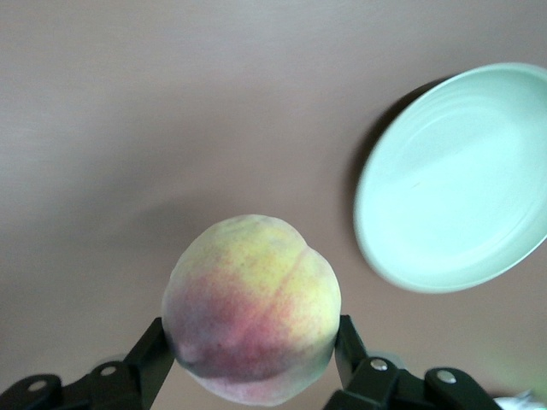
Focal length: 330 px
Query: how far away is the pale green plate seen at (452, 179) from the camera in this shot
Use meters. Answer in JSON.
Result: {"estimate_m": 0.317}
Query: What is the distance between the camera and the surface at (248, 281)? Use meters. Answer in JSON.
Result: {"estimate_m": 0.122}
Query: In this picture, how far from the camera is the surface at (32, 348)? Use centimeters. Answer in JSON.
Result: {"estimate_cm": 33.5}
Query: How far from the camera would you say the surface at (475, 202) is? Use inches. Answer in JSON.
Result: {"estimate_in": 13.0}
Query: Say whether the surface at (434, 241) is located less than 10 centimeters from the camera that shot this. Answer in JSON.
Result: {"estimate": false}
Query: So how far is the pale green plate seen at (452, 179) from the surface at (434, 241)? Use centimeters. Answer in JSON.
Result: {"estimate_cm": 6.7}
